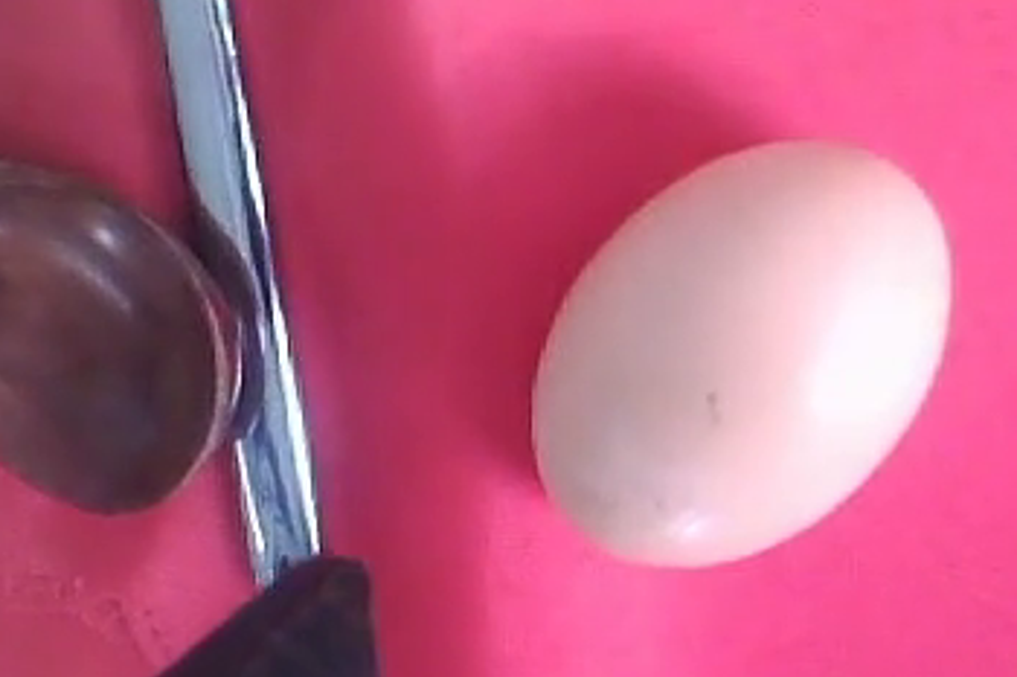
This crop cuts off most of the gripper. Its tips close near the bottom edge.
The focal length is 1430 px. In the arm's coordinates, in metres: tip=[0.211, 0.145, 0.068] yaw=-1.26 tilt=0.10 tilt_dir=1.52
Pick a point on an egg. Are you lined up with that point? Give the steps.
Egg: pixel (745, 344)
Spot straight below the gripper: (766, 458)
Error right in the picture ~ -0.002 m
Error up in the picture ~ 0.012 m
Picture right, in the arm's axes = (cos(yaw), sin(yaw)) = (cos(-1.26), sin(-1.26)) = (0.306, -0.952)
Picture up, in the arm's axes = (-sin(yaw), cos(yaw)) = (0.952, 0.306)
Move = error right * picture right + error up * picture up = -0.002 * (0.306, -0.952) + 0.012 * (0.952, 0.306) = (0.011, 0.006) m
New position = tip + move = (0.211, 0.145) + (0.011, 0.006) = (0.222, 0.151) m
Length of the move = sqrt(0.011**2 + 0.006**2) = 0.013 m
Lined up (within 0.02 m)? 0.013 < 0.02, so yes
